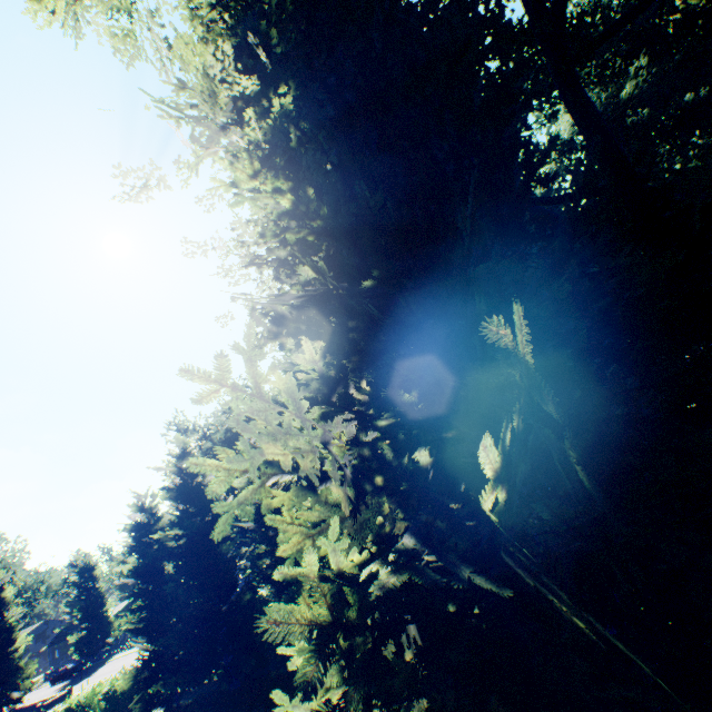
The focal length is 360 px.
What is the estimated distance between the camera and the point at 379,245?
629 centimetres

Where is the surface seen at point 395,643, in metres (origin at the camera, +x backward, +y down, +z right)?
(-5.38, 4.34, 0.60)

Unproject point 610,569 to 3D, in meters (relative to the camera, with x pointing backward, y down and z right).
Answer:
(-4.58, 2.74, 3.27)

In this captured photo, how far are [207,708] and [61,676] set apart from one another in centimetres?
5611

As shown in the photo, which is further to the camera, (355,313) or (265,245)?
(265,245)

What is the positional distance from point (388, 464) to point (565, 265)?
13.0 ft

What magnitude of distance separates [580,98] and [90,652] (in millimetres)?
83650

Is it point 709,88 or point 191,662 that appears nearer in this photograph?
point 191,662

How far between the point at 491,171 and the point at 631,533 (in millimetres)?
5600

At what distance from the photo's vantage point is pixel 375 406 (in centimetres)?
502

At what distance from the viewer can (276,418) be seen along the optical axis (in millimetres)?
5078

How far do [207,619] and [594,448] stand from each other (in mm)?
22598

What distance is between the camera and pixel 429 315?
5.75 metres

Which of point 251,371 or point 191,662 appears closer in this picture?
point 251,371

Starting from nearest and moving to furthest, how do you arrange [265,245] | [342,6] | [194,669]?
[342,6], [265,245], [194,669]

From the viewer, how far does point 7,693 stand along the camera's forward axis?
38188 millimetres

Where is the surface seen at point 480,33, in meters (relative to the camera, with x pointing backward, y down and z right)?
(-5.89, -5.33, 2.05)

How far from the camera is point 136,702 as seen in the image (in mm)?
23375

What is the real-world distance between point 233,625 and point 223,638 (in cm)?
134

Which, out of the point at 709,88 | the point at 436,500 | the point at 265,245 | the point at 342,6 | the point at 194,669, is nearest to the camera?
the point at 436,500

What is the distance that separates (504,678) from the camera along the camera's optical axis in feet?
13.1

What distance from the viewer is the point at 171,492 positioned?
21188 millimetres

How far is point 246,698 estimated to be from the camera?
55.7 feet
